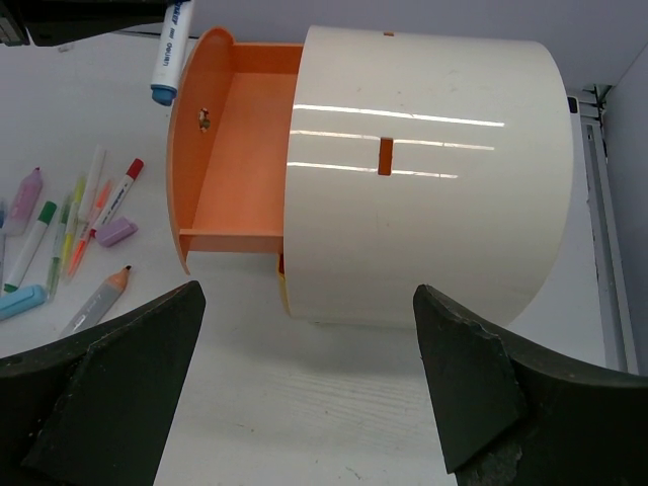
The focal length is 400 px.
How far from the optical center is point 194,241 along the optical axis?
25.4 cm

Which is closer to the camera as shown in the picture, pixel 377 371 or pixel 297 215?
pixel 297 215

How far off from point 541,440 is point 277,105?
0.317 metres

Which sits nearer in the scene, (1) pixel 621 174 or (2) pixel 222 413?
(2) pixel 222 413

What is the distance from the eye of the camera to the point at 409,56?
9.86 inches

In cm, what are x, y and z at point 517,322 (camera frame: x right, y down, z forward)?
(20.8, 7.9, 42.3)

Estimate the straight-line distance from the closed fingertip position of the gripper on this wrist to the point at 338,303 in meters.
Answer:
0.134

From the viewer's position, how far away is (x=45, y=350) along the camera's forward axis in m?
0.084

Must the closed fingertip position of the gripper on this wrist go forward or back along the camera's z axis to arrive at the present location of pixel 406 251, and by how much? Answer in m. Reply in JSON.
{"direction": "forward", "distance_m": 0.089}

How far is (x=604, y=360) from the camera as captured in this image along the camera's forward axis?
405 millimetres

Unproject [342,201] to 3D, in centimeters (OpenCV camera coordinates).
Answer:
(1.1, -2.7, 22.8)

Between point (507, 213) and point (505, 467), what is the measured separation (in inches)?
6.92

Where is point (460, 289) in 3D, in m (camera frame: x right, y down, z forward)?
(0.088, 0.026, 0.256)

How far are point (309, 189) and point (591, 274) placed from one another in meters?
0.390

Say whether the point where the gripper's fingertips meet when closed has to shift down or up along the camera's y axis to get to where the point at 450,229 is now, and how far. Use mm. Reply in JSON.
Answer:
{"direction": "up", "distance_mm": 28}

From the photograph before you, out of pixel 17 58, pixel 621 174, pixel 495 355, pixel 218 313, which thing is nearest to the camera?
pixel 495 355

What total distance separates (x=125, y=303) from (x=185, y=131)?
26.6cm

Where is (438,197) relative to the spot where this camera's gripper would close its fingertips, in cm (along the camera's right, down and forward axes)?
(7.1, -4.6, 7.6)

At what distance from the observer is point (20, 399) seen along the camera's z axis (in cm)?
6.1

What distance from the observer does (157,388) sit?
0.111 metres

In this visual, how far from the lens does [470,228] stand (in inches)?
9.06

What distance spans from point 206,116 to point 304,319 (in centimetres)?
17.2

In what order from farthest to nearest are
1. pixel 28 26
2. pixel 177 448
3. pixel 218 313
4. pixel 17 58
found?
pixel 17 58 > pixel 218 313 > pixel 177 448 > pixel 28 26

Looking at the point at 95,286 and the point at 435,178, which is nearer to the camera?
the point at 435,178

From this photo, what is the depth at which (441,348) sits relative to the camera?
11.8cm

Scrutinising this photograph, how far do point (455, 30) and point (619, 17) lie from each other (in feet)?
0.679

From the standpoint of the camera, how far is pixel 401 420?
1.243ft
